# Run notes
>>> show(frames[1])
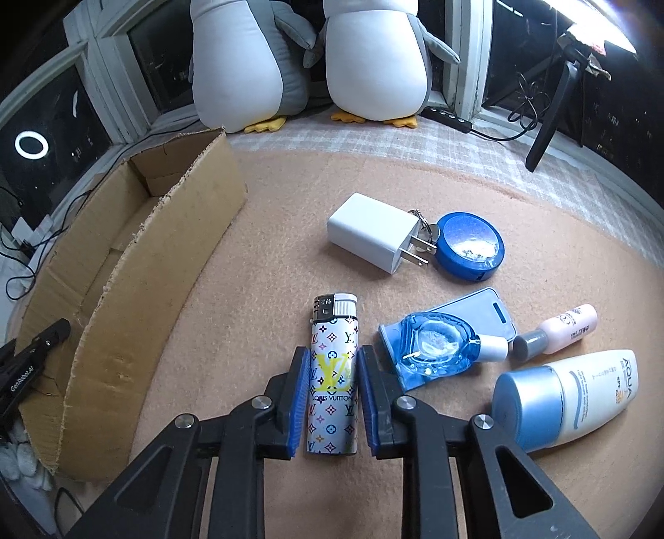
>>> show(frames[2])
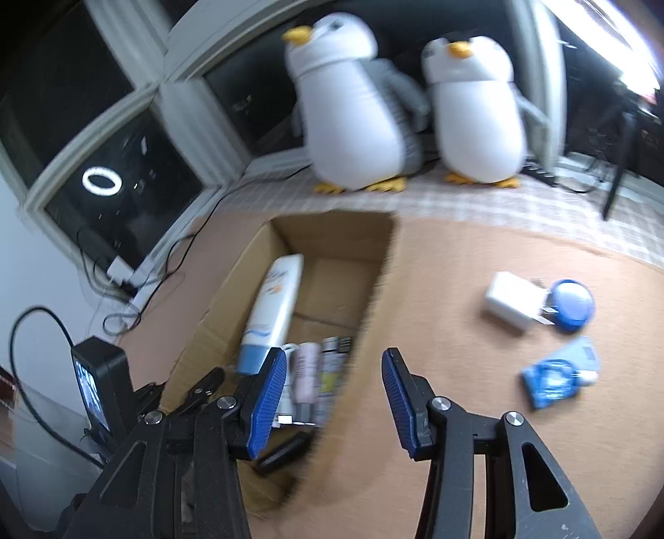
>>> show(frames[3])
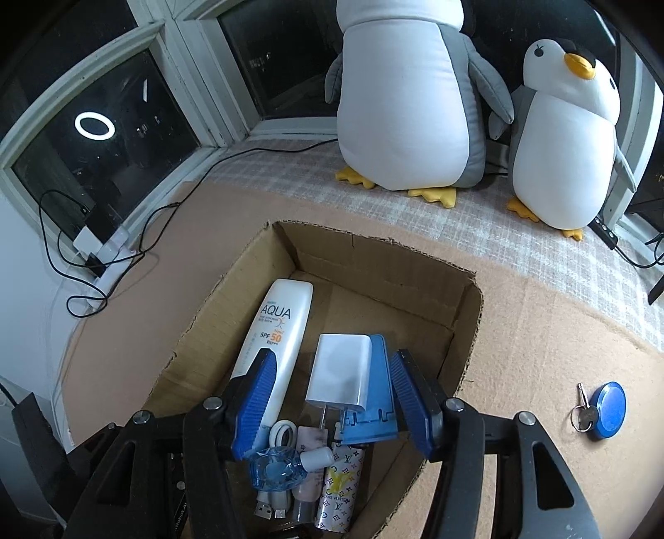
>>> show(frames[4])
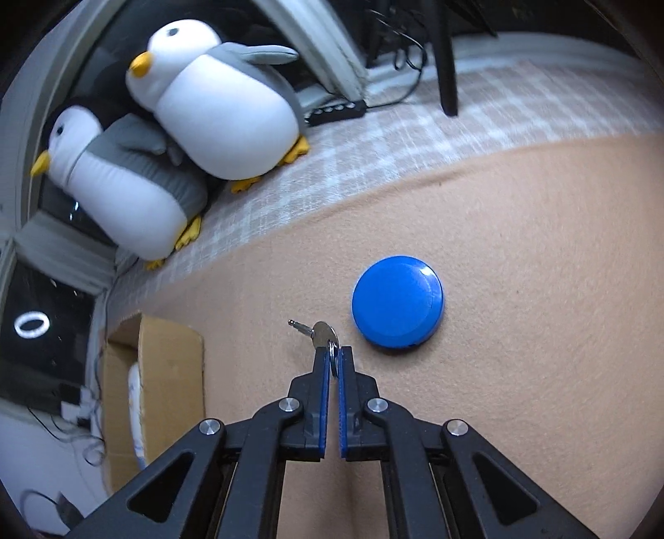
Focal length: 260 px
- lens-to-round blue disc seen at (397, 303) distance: 128 mm
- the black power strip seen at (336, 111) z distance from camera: 226 mm
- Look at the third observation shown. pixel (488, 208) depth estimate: 241 mm
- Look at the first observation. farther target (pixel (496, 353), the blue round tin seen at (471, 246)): the blue round tin seen at (471, 246)
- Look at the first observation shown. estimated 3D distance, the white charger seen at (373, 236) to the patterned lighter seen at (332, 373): 76 mm
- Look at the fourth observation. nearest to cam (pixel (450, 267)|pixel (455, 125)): pixel (450, 267)
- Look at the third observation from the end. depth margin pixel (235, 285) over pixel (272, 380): 174 mm
